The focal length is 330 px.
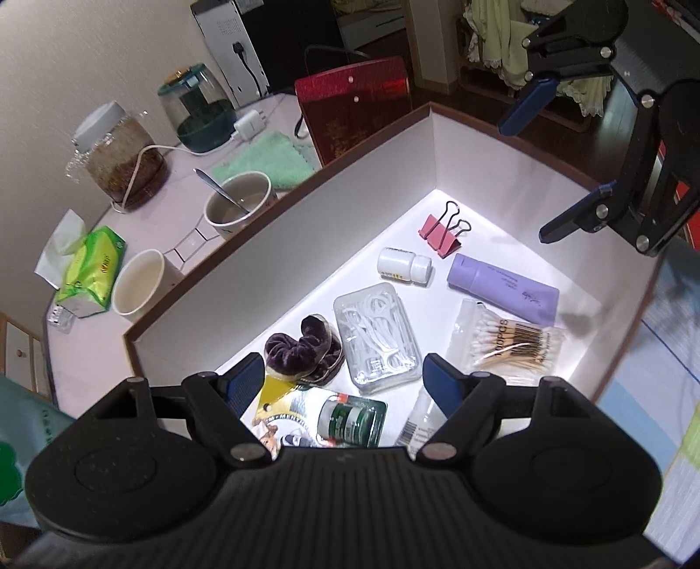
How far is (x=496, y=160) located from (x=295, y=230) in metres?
0.190

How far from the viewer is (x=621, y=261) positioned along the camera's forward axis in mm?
195

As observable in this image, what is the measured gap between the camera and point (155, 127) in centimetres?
78.9

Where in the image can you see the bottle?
[405,272]

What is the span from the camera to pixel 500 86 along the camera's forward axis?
5.360 ft

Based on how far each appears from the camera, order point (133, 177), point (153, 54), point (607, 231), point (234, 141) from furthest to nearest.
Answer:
point (153, 54) → point (234, 141) → point (133, 177) → point (607, 231)

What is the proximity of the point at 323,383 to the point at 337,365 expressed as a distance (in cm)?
2.2

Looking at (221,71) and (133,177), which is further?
(221,71)

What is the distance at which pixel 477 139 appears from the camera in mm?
258

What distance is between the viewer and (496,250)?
12.00 inches

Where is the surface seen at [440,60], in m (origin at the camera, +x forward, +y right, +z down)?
(1.626, 0.601, -1.358)

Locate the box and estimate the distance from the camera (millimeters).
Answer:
(376, 193), 303 millimeters

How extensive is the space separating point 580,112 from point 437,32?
0.958 metres

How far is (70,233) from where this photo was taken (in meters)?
0.388

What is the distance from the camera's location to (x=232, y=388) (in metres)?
0.106

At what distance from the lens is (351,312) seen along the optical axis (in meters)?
0.279

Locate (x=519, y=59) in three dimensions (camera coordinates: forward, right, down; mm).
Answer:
(1282, 960, -1198)

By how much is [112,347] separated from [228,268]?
0.290 meters

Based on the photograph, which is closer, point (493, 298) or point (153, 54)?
point (493, 298)
